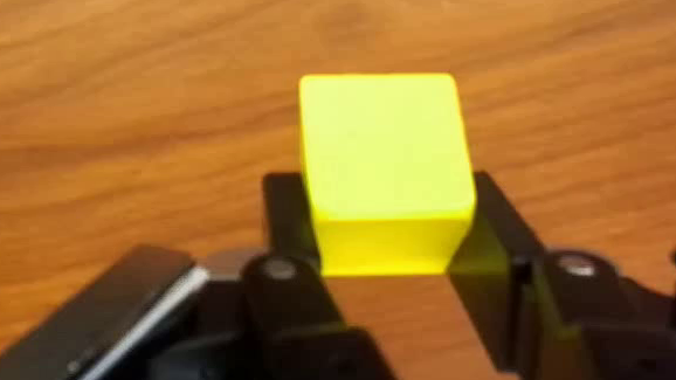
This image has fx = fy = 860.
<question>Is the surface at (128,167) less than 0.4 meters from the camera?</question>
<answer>yep</answer>
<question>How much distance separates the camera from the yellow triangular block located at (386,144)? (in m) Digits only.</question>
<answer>0.159</answer>
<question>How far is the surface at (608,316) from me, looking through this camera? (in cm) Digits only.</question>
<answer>11.7</answer>
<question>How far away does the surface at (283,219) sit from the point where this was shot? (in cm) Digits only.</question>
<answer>14.7</answer>
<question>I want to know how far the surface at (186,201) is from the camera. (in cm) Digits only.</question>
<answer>27.2</answer>
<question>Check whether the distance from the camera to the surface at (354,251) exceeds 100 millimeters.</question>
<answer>yep</answer>
